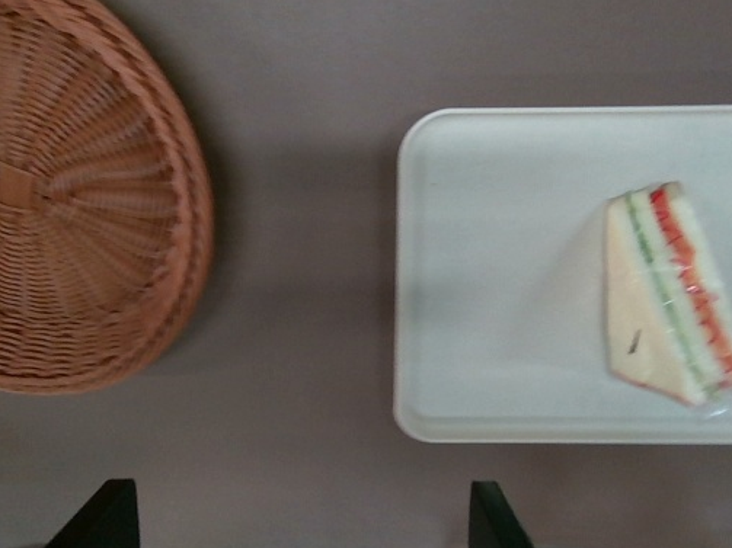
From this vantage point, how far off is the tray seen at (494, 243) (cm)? 41.5 cm.
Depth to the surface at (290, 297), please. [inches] 17.1 in.
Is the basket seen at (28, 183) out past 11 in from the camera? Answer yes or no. Yes.
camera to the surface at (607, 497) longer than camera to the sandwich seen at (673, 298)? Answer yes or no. Yes.
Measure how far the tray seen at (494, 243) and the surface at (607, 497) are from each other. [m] 0.267 m.
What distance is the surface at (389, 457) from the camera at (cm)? 48.7 cm.
